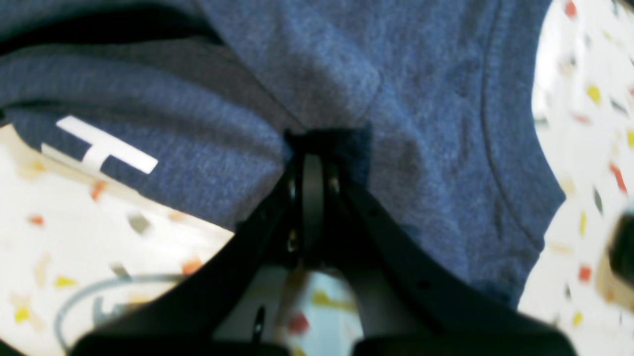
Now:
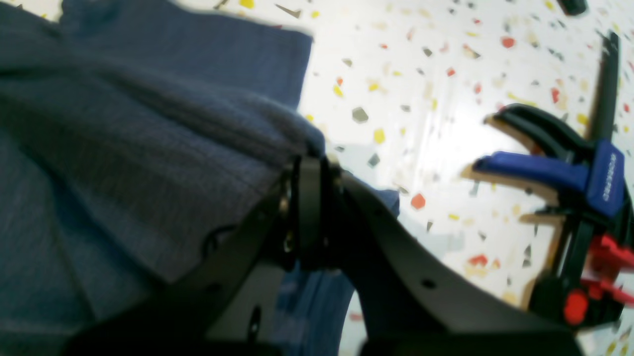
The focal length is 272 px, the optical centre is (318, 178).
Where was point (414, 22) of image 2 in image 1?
out of view
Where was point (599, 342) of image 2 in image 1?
out of view
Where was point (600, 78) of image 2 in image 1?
out of view
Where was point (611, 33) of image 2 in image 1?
out of view
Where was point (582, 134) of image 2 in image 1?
out of view
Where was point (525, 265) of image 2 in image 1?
out of view
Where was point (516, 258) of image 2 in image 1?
out of view
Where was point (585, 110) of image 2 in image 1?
out of view
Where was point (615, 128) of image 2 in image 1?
out of view
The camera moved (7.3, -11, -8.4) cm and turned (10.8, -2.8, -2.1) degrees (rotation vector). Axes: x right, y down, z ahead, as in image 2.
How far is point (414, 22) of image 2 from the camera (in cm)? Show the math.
In image 1: out of view, so can't triangulate
Estimated depth ≈ 24.8 cm
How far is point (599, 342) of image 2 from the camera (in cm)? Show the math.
In image 1: out of view, so can't triangulate
Estimated depth ≈ 21.3 cm
